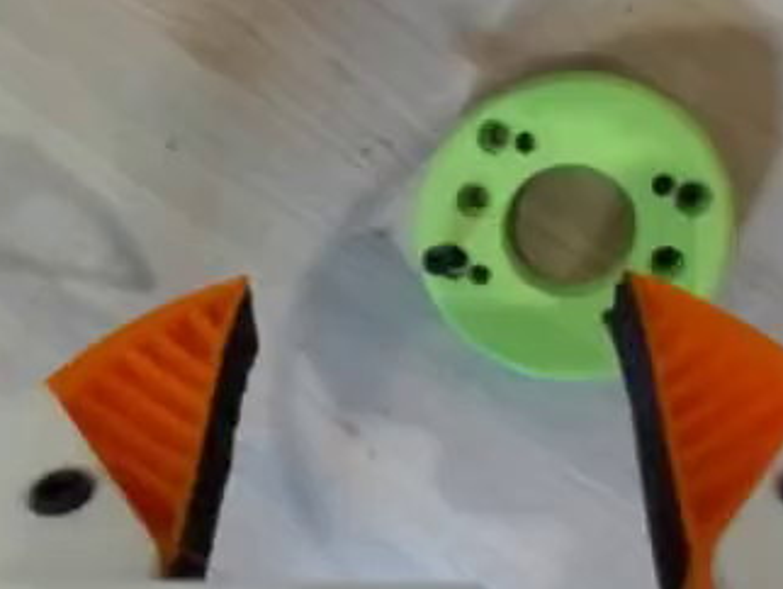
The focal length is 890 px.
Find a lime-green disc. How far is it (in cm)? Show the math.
Position in the image: (579, 118)
Edge pixels: (446, 317), (695, 122)
Apparent size = sqrt((695 - 446)^2 + (317 - 122)^2) = 316 px
True size: about 8.9 cm
Depth = focal length * true size / apparent size = 890 * 8.9 / 316 = 25.1 cm
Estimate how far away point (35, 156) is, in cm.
30.5
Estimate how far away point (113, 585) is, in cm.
10.6
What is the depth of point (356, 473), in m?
0.299
